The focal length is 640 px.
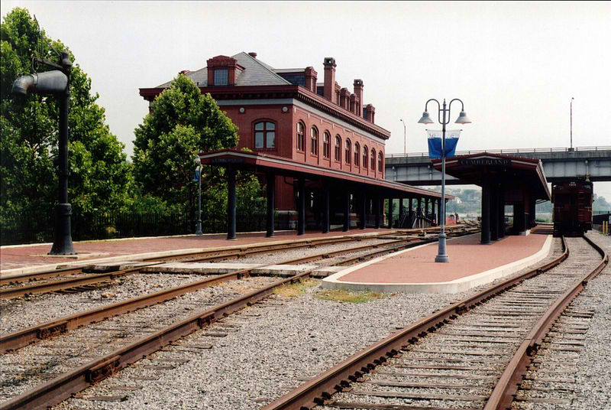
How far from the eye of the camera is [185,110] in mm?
38750

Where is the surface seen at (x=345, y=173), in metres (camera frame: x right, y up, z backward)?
(2.34, 1.85, -37.22)

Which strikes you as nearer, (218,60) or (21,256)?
(21,256)

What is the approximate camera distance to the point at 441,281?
12.5 meters

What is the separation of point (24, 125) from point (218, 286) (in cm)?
1645

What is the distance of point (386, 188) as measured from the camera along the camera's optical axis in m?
47.4

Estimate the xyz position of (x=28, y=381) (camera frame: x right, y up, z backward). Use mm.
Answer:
(-2632, -1674, -6070)

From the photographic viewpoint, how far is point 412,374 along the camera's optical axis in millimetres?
6176

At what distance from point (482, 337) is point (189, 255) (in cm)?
1386

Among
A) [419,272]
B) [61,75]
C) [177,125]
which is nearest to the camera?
[419,272]

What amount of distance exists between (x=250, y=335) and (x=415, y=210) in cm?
5769

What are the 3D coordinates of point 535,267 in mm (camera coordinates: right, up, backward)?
(6638, -1794, -18406)

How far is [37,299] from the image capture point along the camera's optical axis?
1112 centimetres

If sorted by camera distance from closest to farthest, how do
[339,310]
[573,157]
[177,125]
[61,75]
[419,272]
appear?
1. [339,310]
2. [419,272]
3. [61,75]
4. [177,125]
5. [573,157]

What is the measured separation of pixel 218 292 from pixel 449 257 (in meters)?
10.1

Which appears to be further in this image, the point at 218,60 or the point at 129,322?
the point at 218,60

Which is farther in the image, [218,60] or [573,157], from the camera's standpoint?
[573,157]

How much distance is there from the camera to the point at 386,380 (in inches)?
235

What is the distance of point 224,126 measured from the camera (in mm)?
39375

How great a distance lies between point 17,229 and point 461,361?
23.1 meters

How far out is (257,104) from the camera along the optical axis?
4909cm

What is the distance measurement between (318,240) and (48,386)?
2484cm

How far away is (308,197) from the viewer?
172 feet
